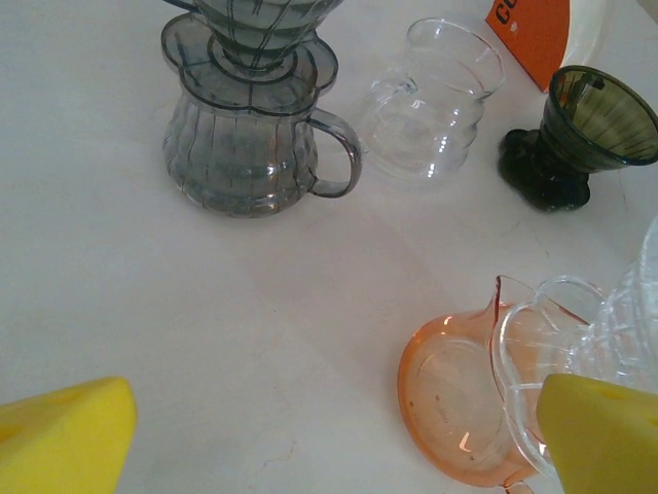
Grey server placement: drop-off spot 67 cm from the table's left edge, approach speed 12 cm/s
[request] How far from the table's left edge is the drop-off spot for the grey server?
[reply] 67 cm
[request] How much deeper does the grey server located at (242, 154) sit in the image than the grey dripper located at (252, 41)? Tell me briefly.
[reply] 5.4 centimeters behind.
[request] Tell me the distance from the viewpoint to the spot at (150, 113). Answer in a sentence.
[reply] Its depth is about 31.3 centimeters.
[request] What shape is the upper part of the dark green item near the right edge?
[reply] It is a cone that widens towards its open rim.
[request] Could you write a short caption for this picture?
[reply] A robot's yellow gripper tips hover over a pale table set with see-through coffee drippers and carafes.
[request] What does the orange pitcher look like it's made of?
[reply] It looks like it is made of see-through tinted glass or plastic.
